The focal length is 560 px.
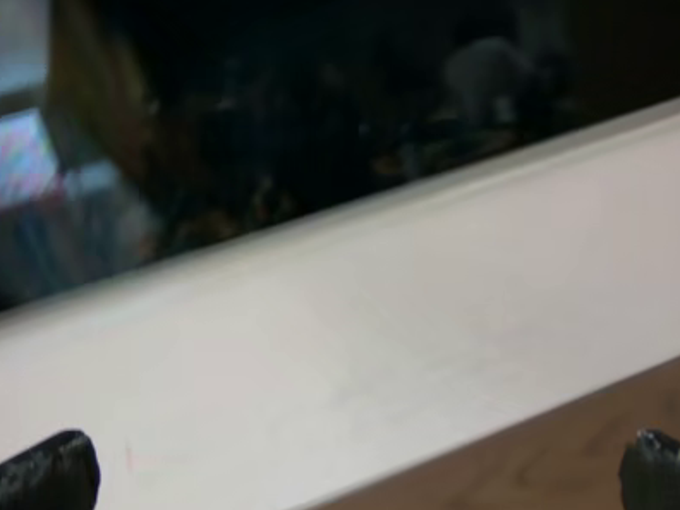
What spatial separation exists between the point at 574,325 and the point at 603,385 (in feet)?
0.398

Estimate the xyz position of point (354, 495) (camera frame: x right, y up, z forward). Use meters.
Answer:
(0.021, -0.335, 0.770)

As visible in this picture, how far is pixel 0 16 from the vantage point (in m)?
0.615

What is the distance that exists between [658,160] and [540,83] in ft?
0.656

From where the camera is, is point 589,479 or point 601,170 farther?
point 601,170

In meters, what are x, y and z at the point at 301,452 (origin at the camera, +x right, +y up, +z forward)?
(-0.052, -0.268, 0.755)

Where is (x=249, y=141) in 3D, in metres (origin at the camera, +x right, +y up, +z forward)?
(-0.110, 0.138, 0.691)

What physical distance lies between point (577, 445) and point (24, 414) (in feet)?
2.303

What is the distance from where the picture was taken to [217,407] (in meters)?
0.717

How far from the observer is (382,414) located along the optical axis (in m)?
0.765

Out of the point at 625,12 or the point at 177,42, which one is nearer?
the point at 177,42

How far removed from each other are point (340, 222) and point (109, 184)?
0.917ft

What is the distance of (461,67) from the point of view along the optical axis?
0.718 m

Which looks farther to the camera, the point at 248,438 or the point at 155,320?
the point at 248,438

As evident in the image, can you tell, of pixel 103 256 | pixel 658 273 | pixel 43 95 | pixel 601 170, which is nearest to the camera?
pixel 43 95

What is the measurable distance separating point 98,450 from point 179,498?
0.405ft

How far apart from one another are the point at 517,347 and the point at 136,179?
0.553 m

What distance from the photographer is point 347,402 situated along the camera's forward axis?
2.463ft

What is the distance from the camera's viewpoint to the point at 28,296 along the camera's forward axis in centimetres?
68.1

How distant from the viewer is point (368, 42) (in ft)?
2.261

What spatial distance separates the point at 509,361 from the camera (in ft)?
2.573

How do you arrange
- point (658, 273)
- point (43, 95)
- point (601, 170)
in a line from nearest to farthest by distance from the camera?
1. point (43, 95)
2. point (601, 170)
3. point (658, 273)

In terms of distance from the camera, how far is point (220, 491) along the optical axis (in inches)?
29.38
